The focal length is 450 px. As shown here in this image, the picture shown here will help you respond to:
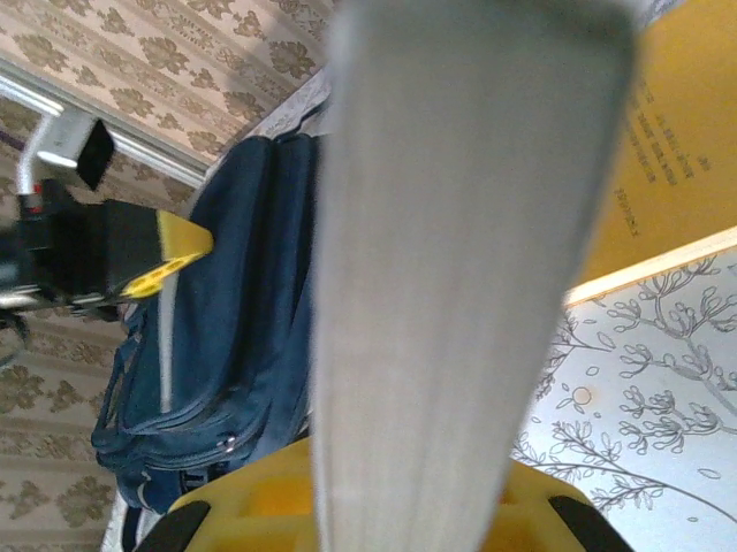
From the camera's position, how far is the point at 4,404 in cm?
62.7

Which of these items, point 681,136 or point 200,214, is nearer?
point 681,136

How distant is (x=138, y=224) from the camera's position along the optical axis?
0.282 meters

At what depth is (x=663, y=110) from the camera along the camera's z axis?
229 mm

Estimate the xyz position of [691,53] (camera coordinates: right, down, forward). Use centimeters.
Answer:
(16.6, -11.5, 23.0)

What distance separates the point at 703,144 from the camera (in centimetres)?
21.0

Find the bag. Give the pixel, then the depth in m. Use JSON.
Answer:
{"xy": [243, 299], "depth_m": 0.292}

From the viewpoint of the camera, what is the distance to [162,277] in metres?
0.296

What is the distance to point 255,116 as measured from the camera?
77.6cm

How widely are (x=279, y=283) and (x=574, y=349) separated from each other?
185 mm

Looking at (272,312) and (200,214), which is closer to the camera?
(272,312)

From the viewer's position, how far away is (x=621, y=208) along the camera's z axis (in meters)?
0.228

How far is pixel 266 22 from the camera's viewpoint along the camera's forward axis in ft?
1.992

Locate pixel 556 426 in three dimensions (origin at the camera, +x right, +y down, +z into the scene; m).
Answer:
(0.096, 0.078, 0.232)

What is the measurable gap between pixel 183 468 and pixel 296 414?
0.121 meters

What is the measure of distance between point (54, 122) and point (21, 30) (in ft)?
1.760

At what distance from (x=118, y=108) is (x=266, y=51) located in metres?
0.327

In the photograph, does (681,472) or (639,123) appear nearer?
(681,472)
